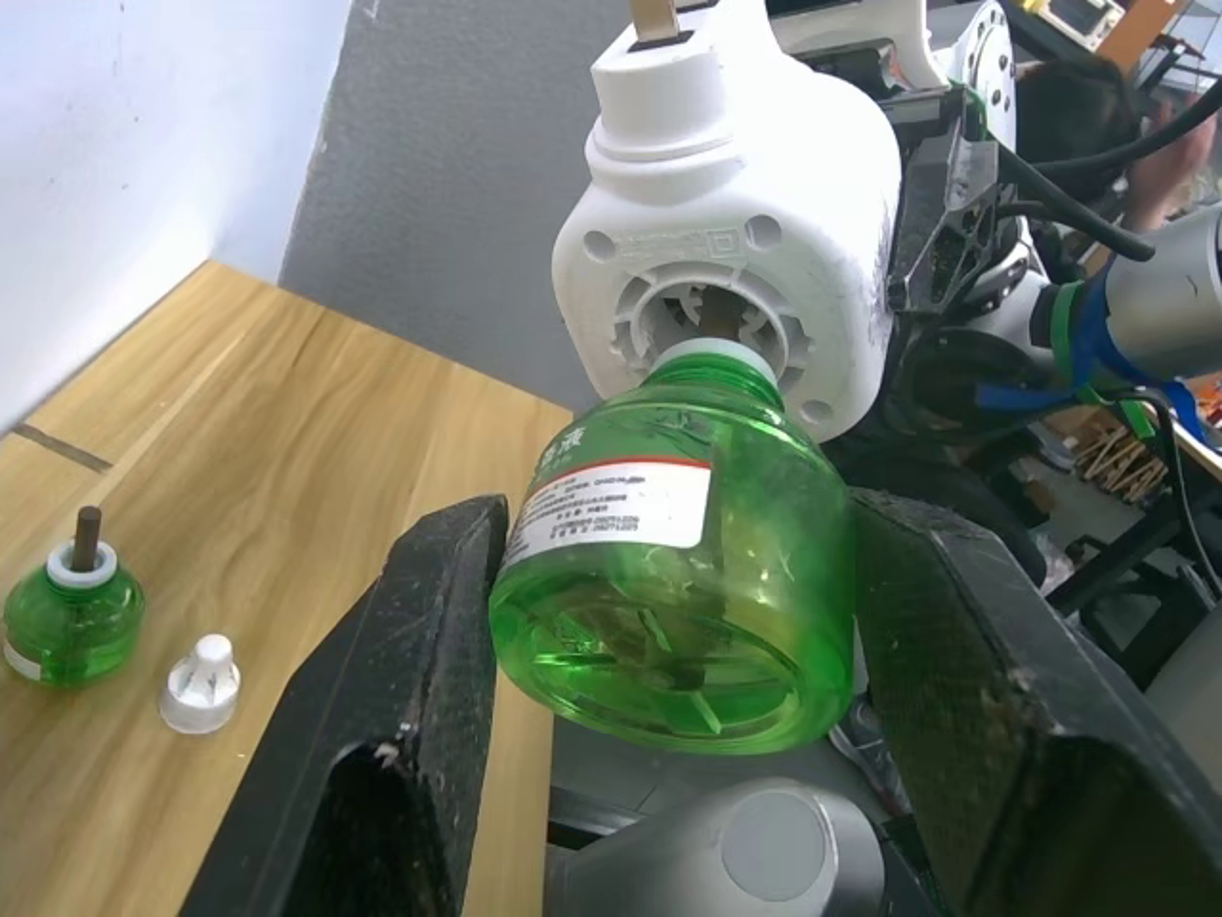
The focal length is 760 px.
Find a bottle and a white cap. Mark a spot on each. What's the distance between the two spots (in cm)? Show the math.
Bottle: at (673, 606), depth: about 7.6 cm
White cap: at (201, 686), depth: about 28.6 cm
Gap across the image: about 17.8 cm
Depth gap = 28.6 - 7.6 = 21.0 cm
Total distance = sqrt(gap across the image^2 + depth gap^2) = sqrt(17.8^2 + 21.0^2) = 27.5 cm
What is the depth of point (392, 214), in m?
0.726
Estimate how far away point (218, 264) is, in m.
0.541
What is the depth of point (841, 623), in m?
0.082
